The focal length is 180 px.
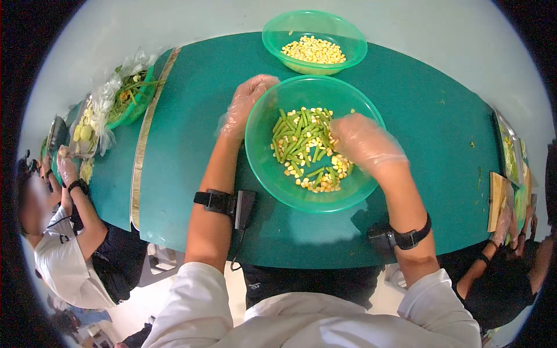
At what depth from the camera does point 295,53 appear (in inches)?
13.82

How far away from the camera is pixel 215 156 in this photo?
0.924ft

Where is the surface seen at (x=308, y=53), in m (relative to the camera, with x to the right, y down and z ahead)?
(0.049, -0.318, 0.347)

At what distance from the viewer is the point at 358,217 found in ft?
1.09

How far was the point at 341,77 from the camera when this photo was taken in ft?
1.11

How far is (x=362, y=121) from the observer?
23.5cm

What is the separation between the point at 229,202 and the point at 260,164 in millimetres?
83

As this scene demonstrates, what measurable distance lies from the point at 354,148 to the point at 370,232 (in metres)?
0.20

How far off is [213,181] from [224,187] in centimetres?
2.3

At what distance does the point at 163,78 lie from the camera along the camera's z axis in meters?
0.37

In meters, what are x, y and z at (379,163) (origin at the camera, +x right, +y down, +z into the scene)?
(0.116, -0.027, 0.207)

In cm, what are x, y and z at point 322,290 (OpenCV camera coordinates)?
(9.4, 29.2, 42.2)

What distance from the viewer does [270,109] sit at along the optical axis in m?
0.32

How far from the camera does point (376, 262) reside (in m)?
0.37

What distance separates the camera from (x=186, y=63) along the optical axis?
37.0cm
